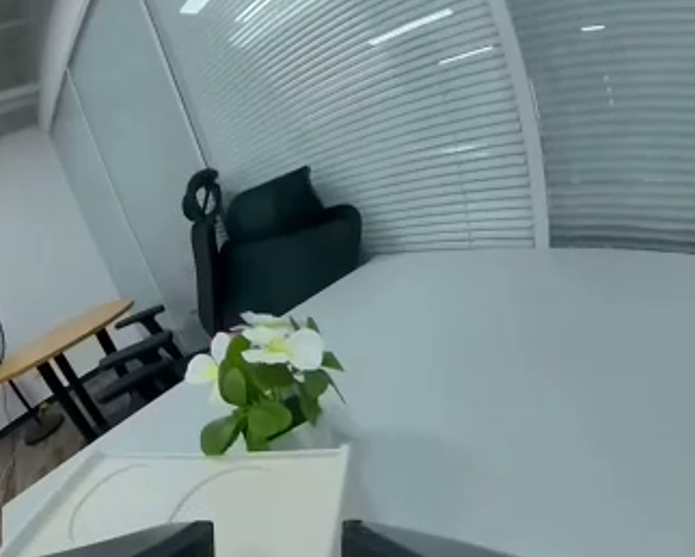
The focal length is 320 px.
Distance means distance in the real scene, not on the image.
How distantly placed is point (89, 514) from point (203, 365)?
144 mm

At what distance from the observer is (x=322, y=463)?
169 millimetres

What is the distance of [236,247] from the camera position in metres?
1.063

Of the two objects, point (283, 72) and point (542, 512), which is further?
point (283, 72)

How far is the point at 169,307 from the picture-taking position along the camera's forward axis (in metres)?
2.027

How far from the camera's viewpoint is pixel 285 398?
0.193 metres

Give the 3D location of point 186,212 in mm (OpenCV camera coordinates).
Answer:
(-622, -286, 1217)

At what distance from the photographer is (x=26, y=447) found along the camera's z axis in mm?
1488

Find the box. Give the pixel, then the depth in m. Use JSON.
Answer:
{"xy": [279, 551], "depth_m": 0.115}

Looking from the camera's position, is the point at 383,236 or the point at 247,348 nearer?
the point at 247,348

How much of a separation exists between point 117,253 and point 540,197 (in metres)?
2.705

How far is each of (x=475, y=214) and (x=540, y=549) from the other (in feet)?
2.355

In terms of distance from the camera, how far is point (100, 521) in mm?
136

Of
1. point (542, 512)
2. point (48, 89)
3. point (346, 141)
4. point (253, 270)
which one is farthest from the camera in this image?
point (48, 89)

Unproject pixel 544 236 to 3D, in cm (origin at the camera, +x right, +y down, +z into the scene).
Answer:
(41.9, -10.2, 68.7)

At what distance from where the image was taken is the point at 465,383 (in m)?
0.331

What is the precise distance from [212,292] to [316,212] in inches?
16.60

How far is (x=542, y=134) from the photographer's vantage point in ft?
2.104
